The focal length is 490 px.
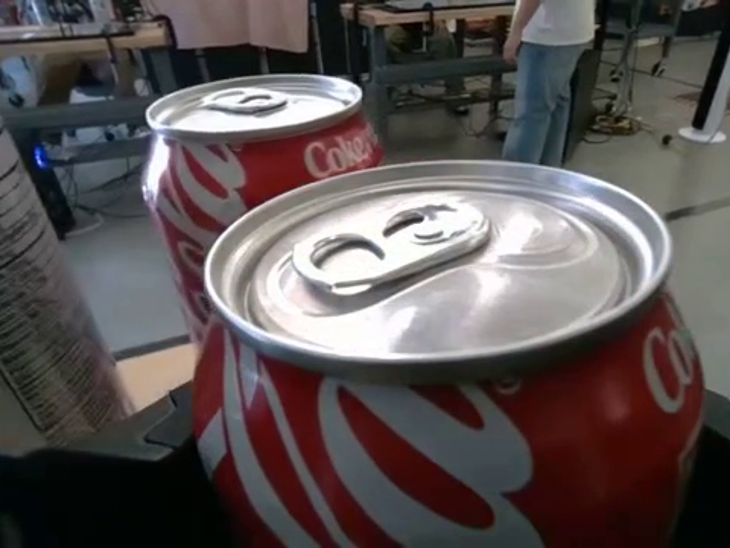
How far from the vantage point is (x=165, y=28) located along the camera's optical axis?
255.6 centimetres

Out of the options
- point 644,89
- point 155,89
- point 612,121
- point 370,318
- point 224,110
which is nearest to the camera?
point 370,318

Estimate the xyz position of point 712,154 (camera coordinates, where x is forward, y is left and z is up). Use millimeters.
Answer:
(3085, -2280, 785)

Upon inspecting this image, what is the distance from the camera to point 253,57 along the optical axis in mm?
4658

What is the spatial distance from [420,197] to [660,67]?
18.689 feet

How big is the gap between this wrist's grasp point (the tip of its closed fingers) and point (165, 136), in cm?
8.1

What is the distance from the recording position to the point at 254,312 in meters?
0.07

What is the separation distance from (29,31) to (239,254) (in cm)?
307.7

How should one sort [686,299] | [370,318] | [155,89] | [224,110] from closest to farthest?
[370,318]
[224,110]
[686,299]
[155,89]

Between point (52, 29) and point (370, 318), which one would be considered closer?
point (370, 318)

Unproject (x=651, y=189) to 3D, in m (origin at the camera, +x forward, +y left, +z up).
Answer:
(2.703, -1.629, 0.481)

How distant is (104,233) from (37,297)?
2700 mm

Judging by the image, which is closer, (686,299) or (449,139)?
(686,299)

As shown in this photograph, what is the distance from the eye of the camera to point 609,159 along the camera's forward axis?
10.228 feet

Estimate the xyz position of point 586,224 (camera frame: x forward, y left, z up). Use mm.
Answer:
(74, -34, 8)

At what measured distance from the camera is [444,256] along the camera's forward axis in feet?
0.22

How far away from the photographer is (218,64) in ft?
14.88

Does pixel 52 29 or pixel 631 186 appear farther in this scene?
pixel 631 186

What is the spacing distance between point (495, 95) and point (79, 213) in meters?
2.79

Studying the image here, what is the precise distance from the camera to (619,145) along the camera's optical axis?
328.1cm

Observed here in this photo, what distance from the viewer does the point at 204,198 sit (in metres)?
0.11

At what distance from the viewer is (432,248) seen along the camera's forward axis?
6.8 cm

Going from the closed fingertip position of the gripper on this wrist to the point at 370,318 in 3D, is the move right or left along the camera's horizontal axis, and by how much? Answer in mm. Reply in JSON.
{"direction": "left", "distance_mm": 17}

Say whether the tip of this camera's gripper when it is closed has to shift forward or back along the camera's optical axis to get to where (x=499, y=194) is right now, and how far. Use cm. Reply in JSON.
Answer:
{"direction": "back", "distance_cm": 2.3}

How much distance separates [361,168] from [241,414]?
76mm

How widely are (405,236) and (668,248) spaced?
0.04m

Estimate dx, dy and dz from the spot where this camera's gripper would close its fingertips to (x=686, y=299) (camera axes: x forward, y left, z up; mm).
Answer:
(1768, -1259, -81)
